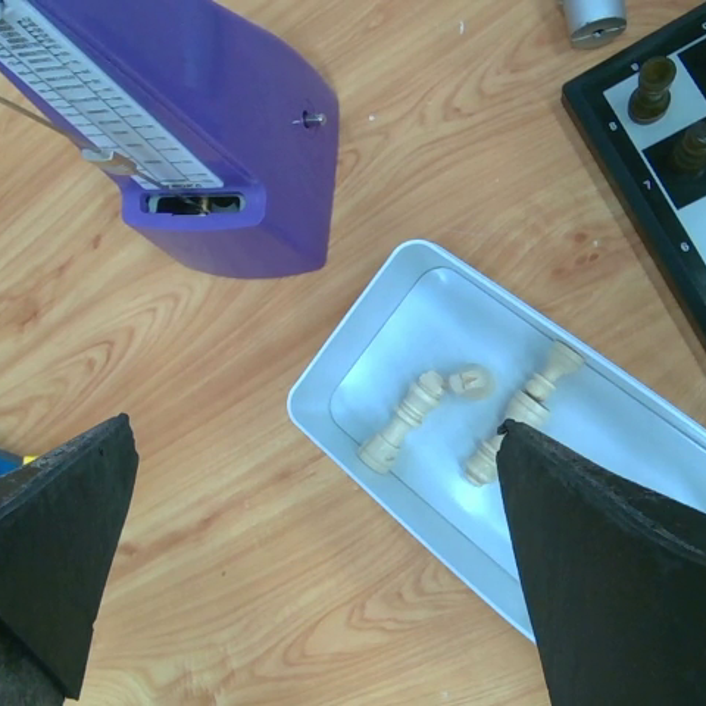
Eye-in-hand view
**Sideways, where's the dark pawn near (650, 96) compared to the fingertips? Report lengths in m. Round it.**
0.14 m to the right

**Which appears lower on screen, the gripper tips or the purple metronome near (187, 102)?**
the gripper tips

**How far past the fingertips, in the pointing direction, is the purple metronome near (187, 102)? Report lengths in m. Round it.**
about 0.14 m

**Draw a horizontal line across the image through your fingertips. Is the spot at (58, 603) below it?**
yes

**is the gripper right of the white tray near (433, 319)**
no

